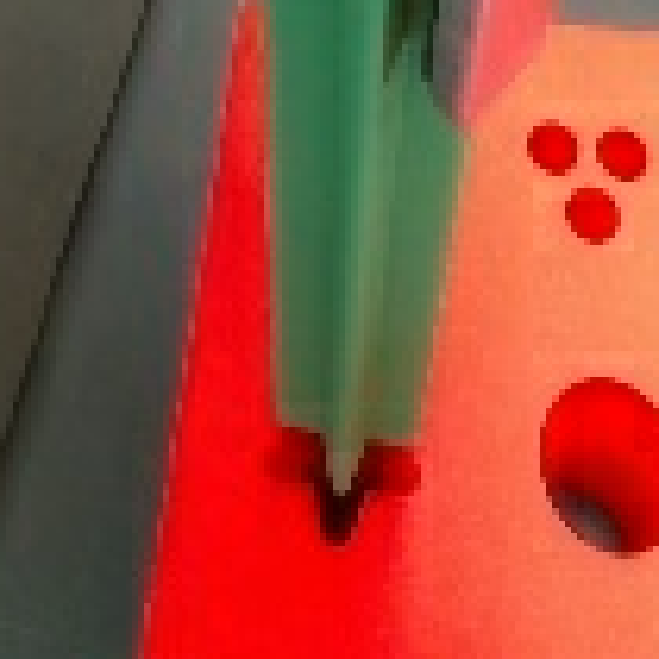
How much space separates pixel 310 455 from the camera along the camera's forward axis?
0.255 metres

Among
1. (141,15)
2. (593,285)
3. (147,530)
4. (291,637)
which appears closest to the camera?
(291,637)

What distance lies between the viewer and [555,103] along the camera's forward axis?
11.44 inches

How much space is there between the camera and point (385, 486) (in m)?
0.247

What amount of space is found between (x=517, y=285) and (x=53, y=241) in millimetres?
149

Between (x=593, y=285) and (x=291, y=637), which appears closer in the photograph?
(x=291, y=637)

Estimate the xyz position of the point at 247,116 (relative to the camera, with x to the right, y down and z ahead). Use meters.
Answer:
(-0.024, -0.048, 0.288)

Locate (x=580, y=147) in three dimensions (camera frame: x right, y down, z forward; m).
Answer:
(0.073, -0.040, 0.284)

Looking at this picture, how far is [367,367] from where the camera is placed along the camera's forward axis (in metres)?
0.191

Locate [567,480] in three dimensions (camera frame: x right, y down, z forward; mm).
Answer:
(66, 31, 280)

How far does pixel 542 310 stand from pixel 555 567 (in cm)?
5.3

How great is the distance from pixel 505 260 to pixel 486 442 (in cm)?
4.1

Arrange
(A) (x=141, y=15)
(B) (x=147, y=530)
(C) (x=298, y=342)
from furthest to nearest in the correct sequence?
(A) (x=141, y=15)
(B) (x=147, y=530)
(C) (x=298, y=342)

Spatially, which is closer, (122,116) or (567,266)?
(567,266)

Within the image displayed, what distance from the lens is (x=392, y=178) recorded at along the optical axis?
0.165 m

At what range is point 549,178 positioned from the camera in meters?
0.280

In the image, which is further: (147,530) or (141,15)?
(141,15)

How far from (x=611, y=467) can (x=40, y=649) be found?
15.9 cm

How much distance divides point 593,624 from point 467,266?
7.6cm

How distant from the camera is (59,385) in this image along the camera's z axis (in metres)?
0.307

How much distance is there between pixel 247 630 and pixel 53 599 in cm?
7.9

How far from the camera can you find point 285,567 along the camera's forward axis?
0.235m

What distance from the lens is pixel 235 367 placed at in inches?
10.04
